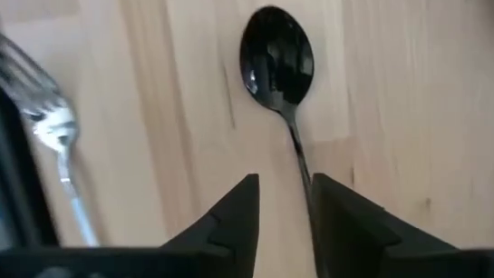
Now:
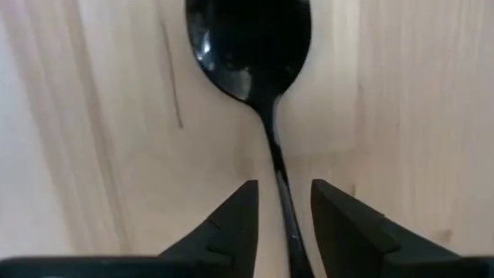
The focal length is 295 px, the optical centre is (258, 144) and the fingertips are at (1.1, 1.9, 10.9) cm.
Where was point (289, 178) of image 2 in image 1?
[306, 162]
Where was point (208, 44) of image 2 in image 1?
[253, 77]
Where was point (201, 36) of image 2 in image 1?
[249, 73]
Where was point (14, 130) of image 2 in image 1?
[132, 132]
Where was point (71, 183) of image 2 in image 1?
[165, 171]
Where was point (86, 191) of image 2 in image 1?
[174, 176]
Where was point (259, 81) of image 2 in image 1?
[283, 96]
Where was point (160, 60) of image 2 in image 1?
[222, 86]
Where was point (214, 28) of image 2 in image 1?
[256, 65]
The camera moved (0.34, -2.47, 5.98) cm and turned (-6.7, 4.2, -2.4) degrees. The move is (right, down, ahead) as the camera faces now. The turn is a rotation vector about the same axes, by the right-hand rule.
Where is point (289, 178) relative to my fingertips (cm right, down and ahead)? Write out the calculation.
Match in image 1: (306, 162)
Lens distortion: small
Corrected for the turn = (306, 162) rotated by (6.7, -4.2, 2.4) degrees = (284, 129)
Disparity in y = 129 − 178 = -49 px
Pixels from centre = 129 − 144 = -15 px
Depth = (focal length × move down − pixels from centre × move ahead) ÷ disparity = (295 × (-2.47) − (-15) × 5.98) ÷ (-49) = (-728.65 − (-89.7)) ÷ (-49) = -638.95 ÷ (-49) = 13.0 cm
Right of the camera = (x − centre x) × depth ÷ focal length = (289 − 258) × 13.0 ÷ 295 = 1.4 cm
Down from the camera = (y − centre y) × depth ÷ focal length = (178 − 144) × 13.0 ÷ 295 = 1.5 cm
Offset = (right, down, depth) − fingertips = (1.4, 1.5, 13.0) − (1.1, 1.9, 10.9) = (0.3, -0.4, 2.1) cm
Would closing now pinch that exact spot? no
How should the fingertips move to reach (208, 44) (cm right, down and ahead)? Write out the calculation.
Match in image 1: (253, 77)
Lens distortion: small
Corrected for the turn = (253, 77) rotated by (6.7, -4.2, 2.4) degrees = (234, 39)
Disparity in x = 234 − 208 = 26 px
Pixels from centre = 234 − 258 = -24 px
Depth = (focal length × move right − pixels from centre × move ahead) ÷ disparity = (295 × 0.34 − (-24) × 5.98) ÷ 26 = (100.3 − (-143.52)) ÷ 26 = 243.82 ÷ 26 = 9.4 cm
Right of the camera = (x − centre x) × depth ÷ focal length = (208 − 258) × 9.4 ÷ 295 = -1.6 cm
Down from the camera = (y − centre y) × depth ÷ focal length = (44 − 144) × 9.4 ÷ 295 = -3.2 cm
Offset = (right, down, depth) − fingertips = (-1.6, -3.2, 9.4) − (1.1, 1.9, 10.9) = (-2.7, -5.1, -1.5) cm
Would closing now pinch that exact spot? no
